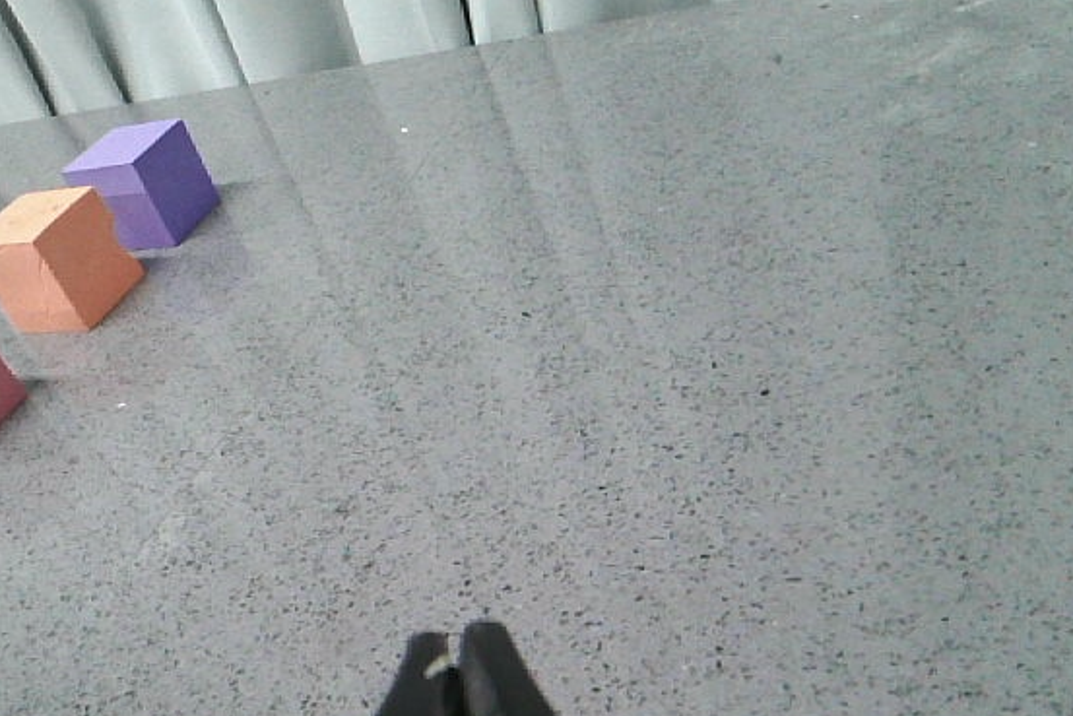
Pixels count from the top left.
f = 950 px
What's the grasp width for the orange cube at pixel (x=47, y=257), in centimetres?

approximately 8.2 cm

